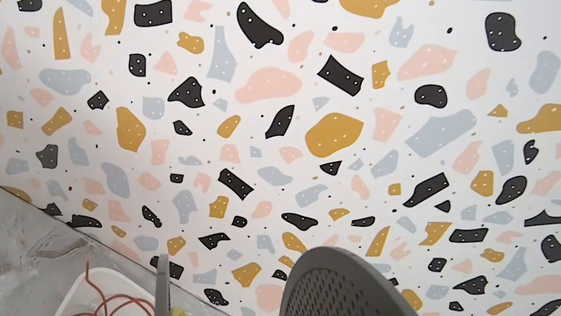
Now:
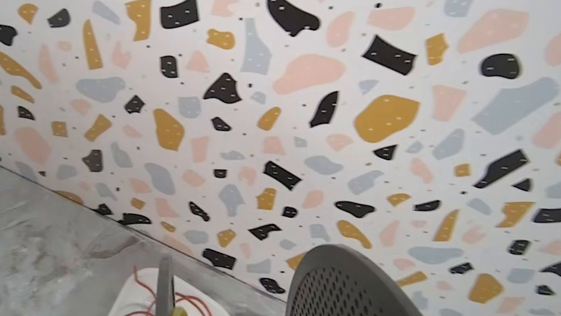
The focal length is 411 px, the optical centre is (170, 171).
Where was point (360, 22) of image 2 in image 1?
[318, 42]
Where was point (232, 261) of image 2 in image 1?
[179, 270]
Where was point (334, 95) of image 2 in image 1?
[290, 108]
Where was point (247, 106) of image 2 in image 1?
[209, 112]
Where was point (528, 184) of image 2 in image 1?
[447, 206]
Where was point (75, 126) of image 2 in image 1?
[32, 118]
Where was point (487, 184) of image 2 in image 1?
[414, 203]
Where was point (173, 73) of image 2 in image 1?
[141, 71]
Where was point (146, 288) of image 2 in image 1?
[96, 289]
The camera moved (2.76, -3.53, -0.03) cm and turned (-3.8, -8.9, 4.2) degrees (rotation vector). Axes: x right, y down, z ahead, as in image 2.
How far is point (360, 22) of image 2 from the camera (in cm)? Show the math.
Same point in image 1: (318, 42)
Lens distortion: small, but non-square pixels can throw off triangulation
Estimated depth ≈ 40.5 cm
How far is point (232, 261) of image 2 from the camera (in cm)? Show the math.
Same point in image 1: (179, 270)
Lens distortion: small, but non-square pixels can throw off triangulation
Estimated depth ≈ 66.9 cm
